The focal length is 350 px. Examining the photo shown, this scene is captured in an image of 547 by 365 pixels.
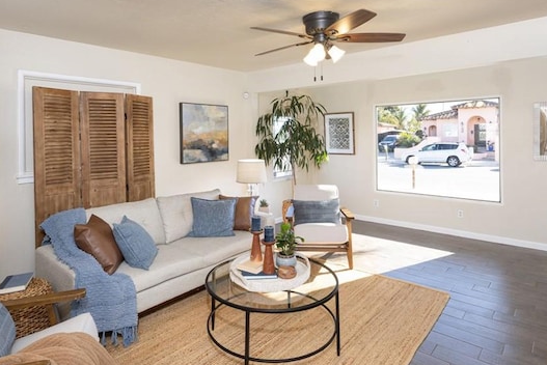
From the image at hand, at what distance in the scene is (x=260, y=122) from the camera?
601cm

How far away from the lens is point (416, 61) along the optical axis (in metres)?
4.24

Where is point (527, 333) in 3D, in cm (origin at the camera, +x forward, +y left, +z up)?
(280, -197, -117)

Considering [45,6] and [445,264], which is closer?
[45,6]

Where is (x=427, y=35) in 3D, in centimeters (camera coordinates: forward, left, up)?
(397, -171, 163)

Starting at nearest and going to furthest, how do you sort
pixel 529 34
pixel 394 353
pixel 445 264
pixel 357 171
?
1. pixel 394 353
2. pixel 529 34
3. pixel 445 264
4. pixel 357 171

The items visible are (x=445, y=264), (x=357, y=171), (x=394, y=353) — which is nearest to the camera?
(x=394, y=353)

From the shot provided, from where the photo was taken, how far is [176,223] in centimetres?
379

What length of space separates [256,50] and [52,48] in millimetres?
2257

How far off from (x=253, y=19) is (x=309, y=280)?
93.9 inches

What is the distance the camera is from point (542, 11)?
333cm

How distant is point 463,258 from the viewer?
4516 mm

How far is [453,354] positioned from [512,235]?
329 centimetres

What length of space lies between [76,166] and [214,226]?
1.56 meters

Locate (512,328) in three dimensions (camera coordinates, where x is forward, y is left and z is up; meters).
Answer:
(2.88, -1.91, -1.17)

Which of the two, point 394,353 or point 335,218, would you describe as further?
point 335,218

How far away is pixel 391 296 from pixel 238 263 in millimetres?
1602

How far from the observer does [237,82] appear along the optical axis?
581 centimetres

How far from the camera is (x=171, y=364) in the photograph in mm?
2437

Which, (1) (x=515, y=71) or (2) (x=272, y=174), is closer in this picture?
(1) (x=515, y=71)

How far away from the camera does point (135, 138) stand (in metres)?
4.12

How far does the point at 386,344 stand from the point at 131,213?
8.52 ft

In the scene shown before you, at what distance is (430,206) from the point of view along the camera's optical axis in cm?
587
